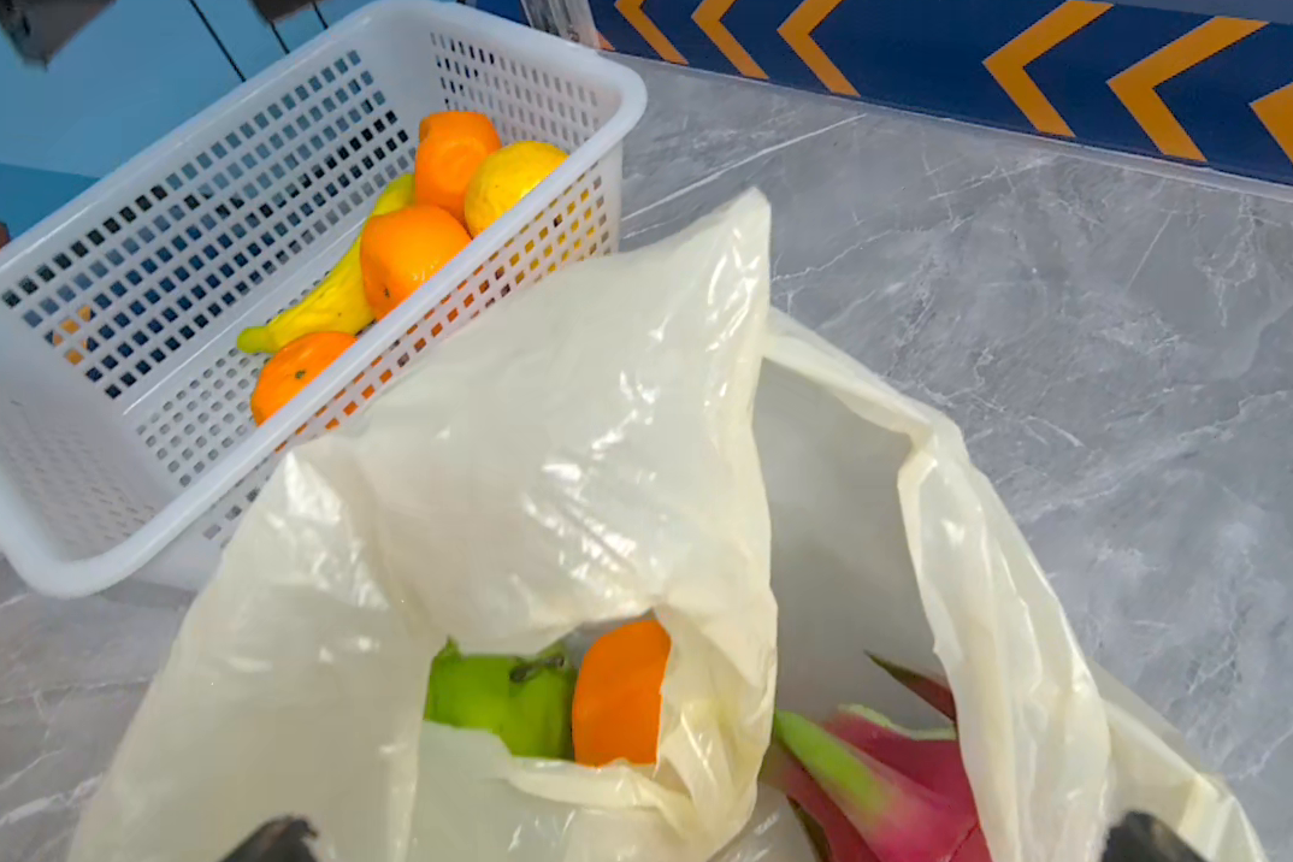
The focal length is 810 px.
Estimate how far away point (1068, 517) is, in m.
0.362
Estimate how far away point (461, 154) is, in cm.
49.0
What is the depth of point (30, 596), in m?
0.444
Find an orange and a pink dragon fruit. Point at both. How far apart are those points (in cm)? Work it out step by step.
Orange: at (413, 242), depth ≈ 44.1 cm
Pink dragon fruit: at (871, 779), depth ≈ 23.4 cm
Difference in the image plane ≈ 27.7 cm
Depth difference = 44.1 - 23.4 = 20.7 cm
Distance = sqrt(difference in the image plane^2 + depth difference^2) = sqrt(27.7^2 + 20.7^2) = 34.6 cm
